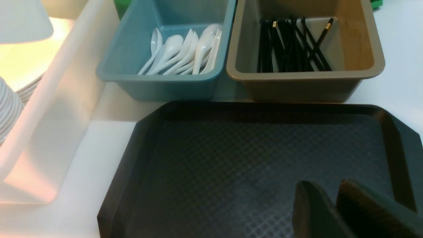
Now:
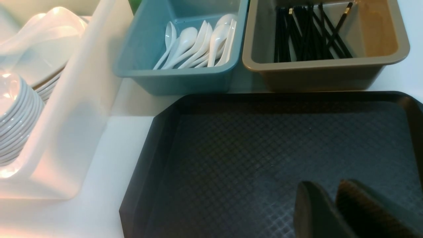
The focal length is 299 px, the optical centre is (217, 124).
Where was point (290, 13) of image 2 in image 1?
[274, 26]
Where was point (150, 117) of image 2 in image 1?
[133, 122]
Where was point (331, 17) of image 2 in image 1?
[313, 32]
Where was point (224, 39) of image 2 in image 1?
[210, 48]
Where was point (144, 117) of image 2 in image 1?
[126, 122]
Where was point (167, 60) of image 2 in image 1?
[152, 66]
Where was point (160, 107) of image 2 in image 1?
[143, 113]
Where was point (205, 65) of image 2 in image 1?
[190, 73]
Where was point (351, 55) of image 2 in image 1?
[330, 68]
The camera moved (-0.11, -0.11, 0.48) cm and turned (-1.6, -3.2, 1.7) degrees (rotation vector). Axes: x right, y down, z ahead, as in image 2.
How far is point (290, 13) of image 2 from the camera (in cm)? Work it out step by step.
Same point in image 1: (274, 26)
Lens distortion: small
Corrected for the turn = (274, 26) rotated by (1.6, 3.2, -1.7) degrees = (289, 13)
Parallax in x = 289 - 290 = -1 px, too small to triangulate
Estimated depth ≈ 62.6 cm
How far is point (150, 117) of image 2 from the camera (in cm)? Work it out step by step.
Same point in image 1: (133, 122)
Lens distortion: small
Corrected for the turn = (133, 122) rotated by (1.6, 3.2, -1.7) degrees = (151, 116)
Parallax in x = 151 - 150 = 1 px, too small to triangulate
Estimated depth ≈ 56.5 cm
